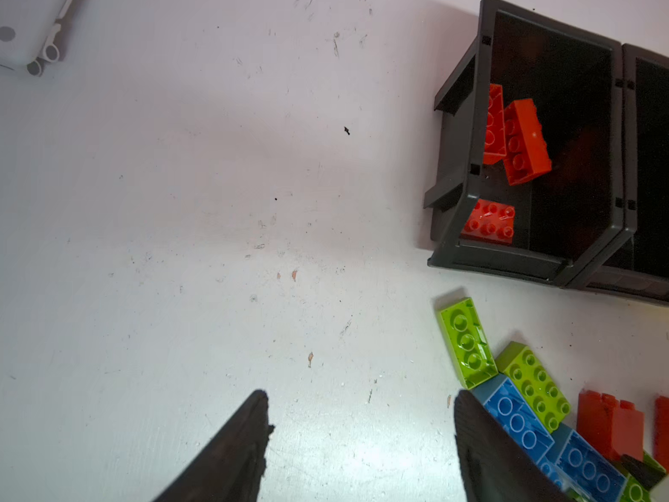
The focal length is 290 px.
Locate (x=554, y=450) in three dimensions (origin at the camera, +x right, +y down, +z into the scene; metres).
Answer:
(0.183, 0.155, 0.224)

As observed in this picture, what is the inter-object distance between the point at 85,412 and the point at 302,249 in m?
0.182

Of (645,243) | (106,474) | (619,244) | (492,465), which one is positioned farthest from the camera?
(645,243)

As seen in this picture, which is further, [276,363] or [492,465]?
[276,363]

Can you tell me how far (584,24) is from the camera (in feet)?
0.971

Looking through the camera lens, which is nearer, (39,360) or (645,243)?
(39,360)

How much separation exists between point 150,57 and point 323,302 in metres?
0.236

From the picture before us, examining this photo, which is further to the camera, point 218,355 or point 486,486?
point 218,355

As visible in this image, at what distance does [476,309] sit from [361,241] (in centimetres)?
12.0

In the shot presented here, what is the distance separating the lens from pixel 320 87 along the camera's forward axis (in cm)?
25.9

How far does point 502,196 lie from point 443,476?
0.773 ft

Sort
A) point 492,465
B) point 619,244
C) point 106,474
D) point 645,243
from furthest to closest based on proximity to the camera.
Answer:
point 645,243
point 106,474
point 619,244
point 492,465

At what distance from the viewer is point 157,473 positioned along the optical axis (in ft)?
0.713

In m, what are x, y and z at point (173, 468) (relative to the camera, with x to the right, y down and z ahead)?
(-0.113, 0.145, 0.218)

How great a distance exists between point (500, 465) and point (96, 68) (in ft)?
1.117

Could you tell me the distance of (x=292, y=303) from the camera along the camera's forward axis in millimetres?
237

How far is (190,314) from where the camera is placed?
230mm

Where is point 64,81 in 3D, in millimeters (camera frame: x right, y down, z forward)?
(-207, -123, 240)

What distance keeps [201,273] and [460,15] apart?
340 mm

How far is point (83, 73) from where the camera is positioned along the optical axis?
9.54 inches

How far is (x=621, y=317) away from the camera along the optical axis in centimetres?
26.1

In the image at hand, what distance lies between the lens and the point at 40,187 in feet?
0.758

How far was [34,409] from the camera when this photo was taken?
216 mm
